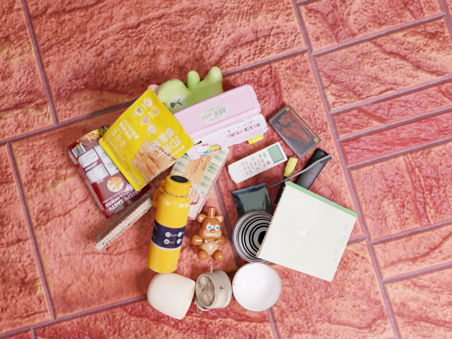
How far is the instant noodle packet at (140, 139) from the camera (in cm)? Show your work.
Edges: (115, 165), (174, 116)
True size across the view ≈ 17.9 cm
Apparent size = √((174 − 115)² + (165 − 116)²) = 77 px
Focal length ≈ 460 px
Distance = focal length × true size ÷ apparent size = 460 × 17.9 ÷ 77 = 106.9 cm
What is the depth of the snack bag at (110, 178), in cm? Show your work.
Edges: (81, 136), (128, 204)
True size across the view ≈ 20.9 cm
Apparent size = √((128 − 81)² + (204 − 136)²) = 83 px
Distance = focal length × true size ÷ apparent size = 460 × 20.9 ÷ 83 = 115.8 cm
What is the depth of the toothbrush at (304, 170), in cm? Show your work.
Edges: (269, 187), (331, 155)
True size across the view ≈ 16.9 cm
Apparent size = √((331 − 269)² + (187 − 155)²) = 70 px
Distance = focal length × true size ÷ apparent size = 460 × 16.9 ÷ 70 = 111.1 cm
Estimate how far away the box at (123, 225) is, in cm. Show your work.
Edges: (95, 248), (151, 196)
True size across the view ≈ 19.2 cm
Apparent size = √((151 − 95)² + (248 − 196)²) = 76 px
Distance = focal length × true size ÷ apparent size = 460 × 19.2 ÷ 76 = 116.2 cm
